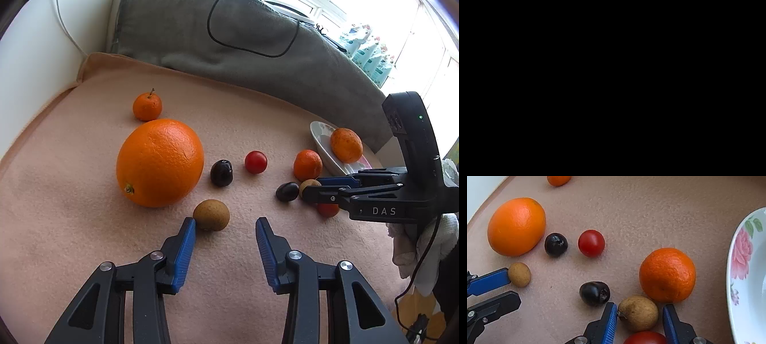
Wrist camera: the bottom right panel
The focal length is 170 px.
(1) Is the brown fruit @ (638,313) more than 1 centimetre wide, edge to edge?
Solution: Yes
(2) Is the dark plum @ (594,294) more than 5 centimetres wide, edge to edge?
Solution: No
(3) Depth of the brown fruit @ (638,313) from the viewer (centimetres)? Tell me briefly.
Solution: In camera coordinates, the brown fruit @ (638,313) has a depth of 11.2 centimetres.
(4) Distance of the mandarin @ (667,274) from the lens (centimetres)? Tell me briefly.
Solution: Relative to the camera, the mandarin @ (667,274) sits at a depth of 10.9 centimetres.
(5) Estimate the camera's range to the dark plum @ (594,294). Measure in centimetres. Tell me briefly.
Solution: The distance between the lens and the dark plum @ (594,294) is 12.4 centimetres.
